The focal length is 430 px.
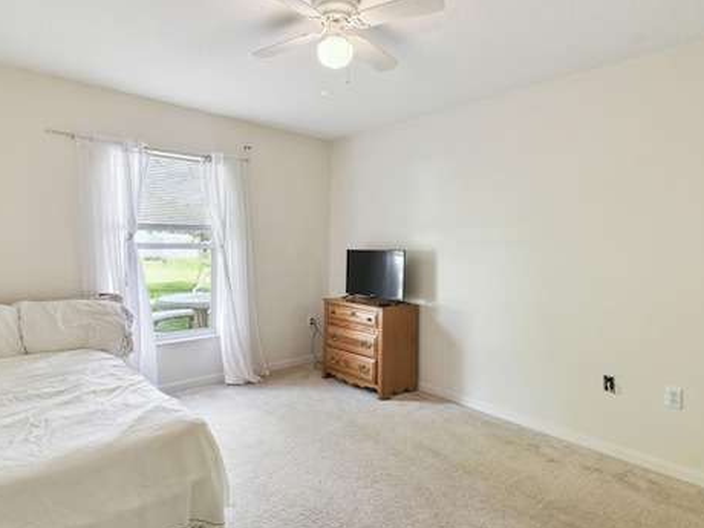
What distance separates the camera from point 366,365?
12.7 ft

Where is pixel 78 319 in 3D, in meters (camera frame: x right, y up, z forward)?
(-1.85, -0.37, 2.83)

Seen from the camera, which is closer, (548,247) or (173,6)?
(173,6)

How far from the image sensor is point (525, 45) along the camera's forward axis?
2516mm

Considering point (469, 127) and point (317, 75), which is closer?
point (317, 75)

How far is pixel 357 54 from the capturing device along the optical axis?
7.92 ft

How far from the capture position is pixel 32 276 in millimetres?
2987

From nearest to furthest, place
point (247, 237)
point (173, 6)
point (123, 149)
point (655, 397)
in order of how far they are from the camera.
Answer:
point (173, 6) → point (655, 397) → point (123, 149) → point (247, 237)

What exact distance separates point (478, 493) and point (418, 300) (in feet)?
6.10

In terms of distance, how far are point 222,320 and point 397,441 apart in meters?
2.01

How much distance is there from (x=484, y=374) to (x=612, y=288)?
3.83 ft

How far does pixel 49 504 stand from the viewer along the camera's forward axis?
1373 millimetres

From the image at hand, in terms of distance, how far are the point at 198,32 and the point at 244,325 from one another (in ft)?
8.54

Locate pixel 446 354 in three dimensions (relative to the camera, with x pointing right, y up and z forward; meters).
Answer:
(0.81, -0.78, 3.80)

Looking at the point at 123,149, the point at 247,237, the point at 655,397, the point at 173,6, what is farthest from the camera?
the point at 247,237

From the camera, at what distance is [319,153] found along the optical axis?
481 centimetres

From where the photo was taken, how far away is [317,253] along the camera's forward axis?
487 cm

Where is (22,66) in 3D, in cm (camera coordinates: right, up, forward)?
(-230, 137, 283)

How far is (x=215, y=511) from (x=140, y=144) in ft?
9.30

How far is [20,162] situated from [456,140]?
11.0 feet

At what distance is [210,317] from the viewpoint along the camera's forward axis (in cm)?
417

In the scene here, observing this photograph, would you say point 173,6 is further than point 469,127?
No

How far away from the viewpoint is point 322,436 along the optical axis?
2.99 m
